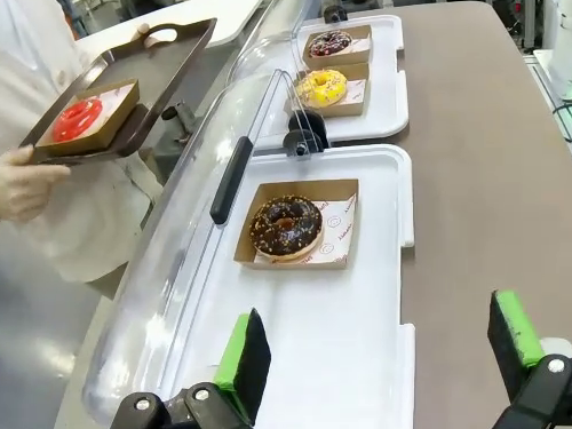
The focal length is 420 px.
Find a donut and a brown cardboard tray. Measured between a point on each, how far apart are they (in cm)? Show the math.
Donut: at (287, 223), depth ≈ 51.4 cm
Brown cardboard tray: at (318, 190), depth ≈ 55.7 cm
Difference in the image plane ≈ 5.5 cm
Depth difference = 55.7 − 51.4 = 4.3 cm
Total distance = √(difference in the image plane² + depth difference²) = √(5.5² + 4.3²) = 7.0 cm
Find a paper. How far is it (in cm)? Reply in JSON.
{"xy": [338, 213], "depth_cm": 54.1}
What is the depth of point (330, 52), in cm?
81.9
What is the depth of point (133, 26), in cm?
146.9
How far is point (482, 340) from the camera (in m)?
0.392
